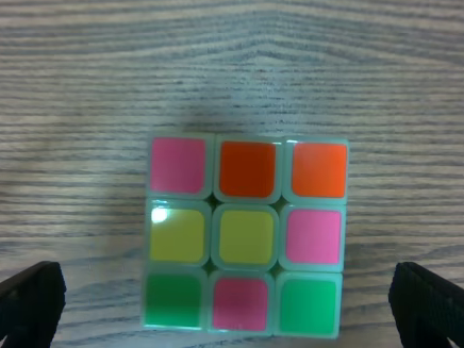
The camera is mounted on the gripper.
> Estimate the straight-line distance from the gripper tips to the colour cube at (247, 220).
19 millimetres
